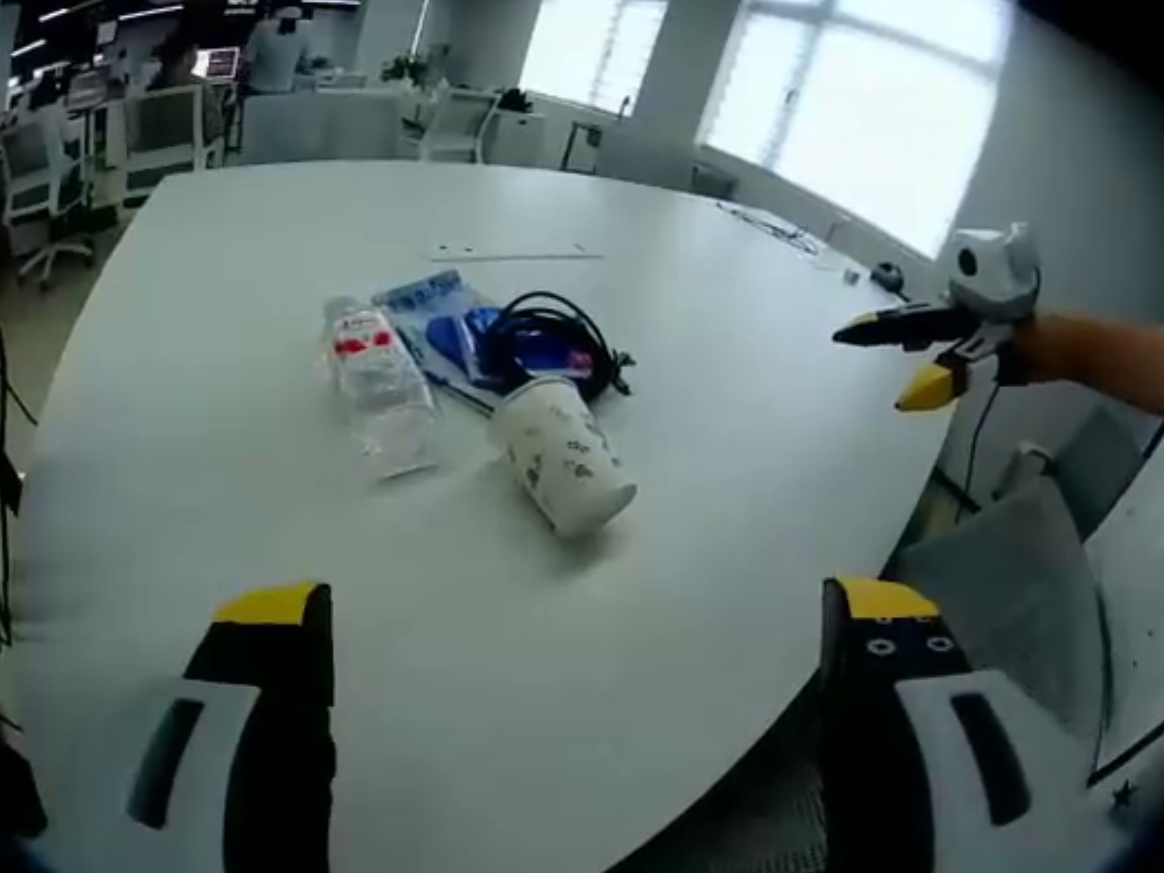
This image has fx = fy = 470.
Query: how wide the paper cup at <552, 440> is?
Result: 5.6 cm.
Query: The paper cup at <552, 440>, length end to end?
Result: 9.3 cm.
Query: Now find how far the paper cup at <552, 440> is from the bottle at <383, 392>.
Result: 11.4 cm.
